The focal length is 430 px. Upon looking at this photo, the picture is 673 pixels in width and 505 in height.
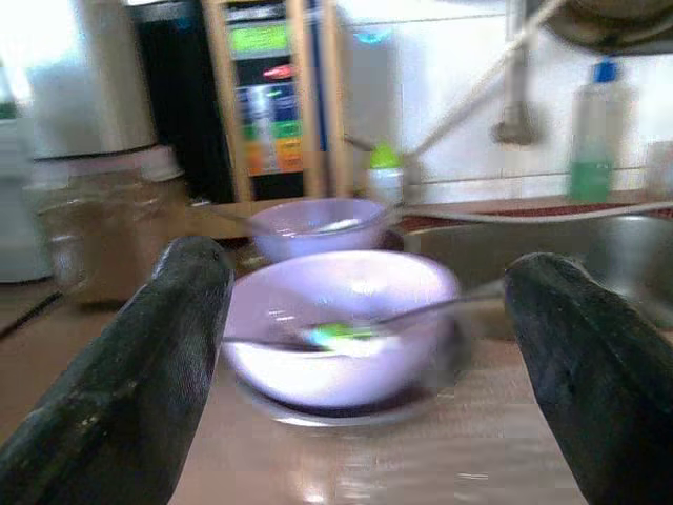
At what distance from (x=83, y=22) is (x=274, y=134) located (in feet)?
0.687

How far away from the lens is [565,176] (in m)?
0.692

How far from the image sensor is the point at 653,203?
62.2 cm

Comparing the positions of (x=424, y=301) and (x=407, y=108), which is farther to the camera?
(x=407, y=108)

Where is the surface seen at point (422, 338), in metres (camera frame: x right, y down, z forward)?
(0.048, 0.051, 0.247)

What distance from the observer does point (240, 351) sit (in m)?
0.235

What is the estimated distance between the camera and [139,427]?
6.0 centimetres

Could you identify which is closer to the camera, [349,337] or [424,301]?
[349,337]

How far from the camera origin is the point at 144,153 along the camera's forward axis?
1.324 feet

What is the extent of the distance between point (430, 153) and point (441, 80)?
0.108m

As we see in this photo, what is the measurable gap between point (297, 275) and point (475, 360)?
5.82 inches

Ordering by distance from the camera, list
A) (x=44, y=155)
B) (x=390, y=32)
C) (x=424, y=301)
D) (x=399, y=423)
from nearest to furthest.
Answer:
(x=399, y=423)
(x=424, y=301)
(x=44, y=155)
(x=390, y=32)

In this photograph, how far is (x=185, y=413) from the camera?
0.242 ft

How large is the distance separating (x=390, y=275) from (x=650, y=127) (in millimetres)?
614

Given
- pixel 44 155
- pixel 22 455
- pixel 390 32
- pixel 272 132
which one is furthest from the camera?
pixel 390 32

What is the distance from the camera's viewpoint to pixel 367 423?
0.796 feet

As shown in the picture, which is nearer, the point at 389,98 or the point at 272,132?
the point at 272,132

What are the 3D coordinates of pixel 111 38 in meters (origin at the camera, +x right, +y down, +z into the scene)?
(-0.201, -0.188, 0.374)

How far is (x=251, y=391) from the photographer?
0.809ft

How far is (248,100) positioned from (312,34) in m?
0.101

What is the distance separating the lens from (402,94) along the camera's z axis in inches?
25.43

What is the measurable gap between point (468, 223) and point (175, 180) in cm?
40.6

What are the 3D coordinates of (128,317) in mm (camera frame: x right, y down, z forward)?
(-34, 11, 68)
